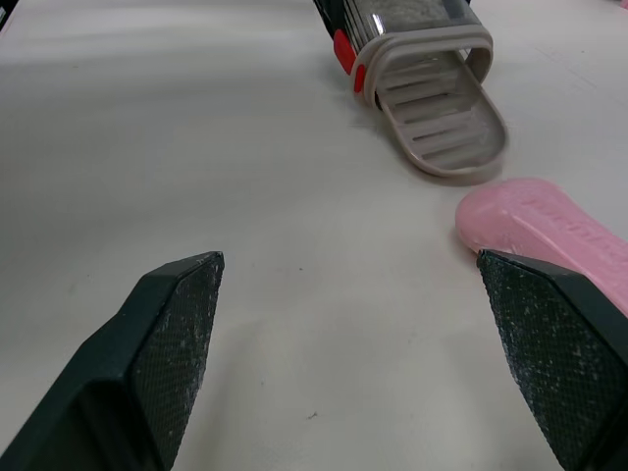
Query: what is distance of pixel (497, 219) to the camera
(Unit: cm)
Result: About 13.9 cm
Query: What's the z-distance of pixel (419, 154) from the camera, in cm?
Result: About 18.3 cm
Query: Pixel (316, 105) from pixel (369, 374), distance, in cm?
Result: About 16.7 cm
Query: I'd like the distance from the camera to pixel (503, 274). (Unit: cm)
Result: About 9.1 cm
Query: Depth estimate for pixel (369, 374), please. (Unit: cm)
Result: About 11.4 cm
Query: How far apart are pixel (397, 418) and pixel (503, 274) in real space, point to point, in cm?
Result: About 4.9 cm
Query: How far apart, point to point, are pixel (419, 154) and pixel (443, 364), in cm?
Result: About 10.4 cm
